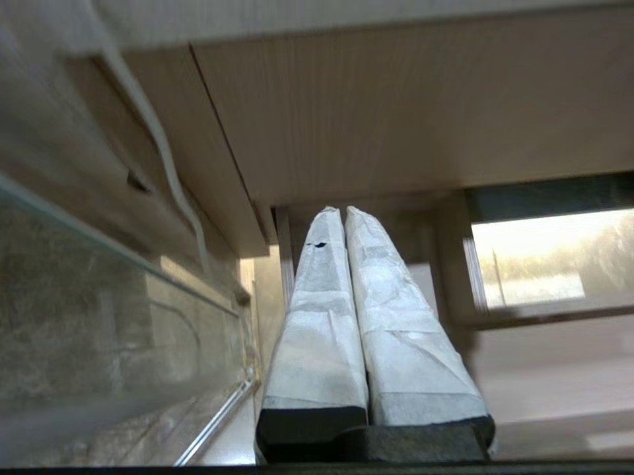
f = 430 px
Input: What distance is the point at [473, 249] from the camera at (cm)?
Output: 60.7 cm.
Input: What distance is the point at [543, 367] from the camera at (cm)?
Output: 68.6 cm.
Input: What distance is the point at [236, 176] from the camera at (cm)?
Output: 42.5 cm.
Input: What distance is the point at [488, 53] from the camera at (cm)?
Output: 28.4 cm.
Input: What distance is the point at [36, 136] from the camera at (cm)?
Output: 23.7 cm.
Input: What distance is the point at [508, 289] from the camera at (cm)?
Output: 96.7 cm.
